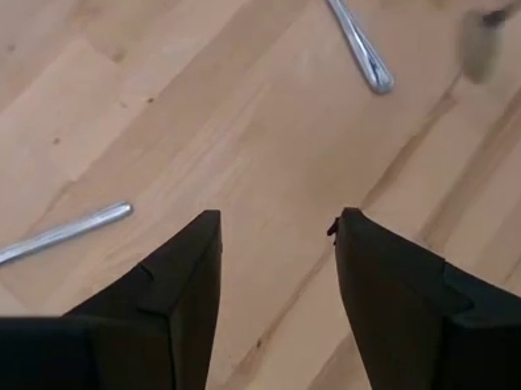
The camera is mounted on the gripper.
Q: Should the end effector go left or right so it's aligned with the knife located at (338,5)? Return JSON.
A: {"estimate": "right"}
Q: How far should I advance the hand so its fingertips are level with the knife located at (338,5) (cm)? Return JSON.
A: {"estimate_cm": 31.4}
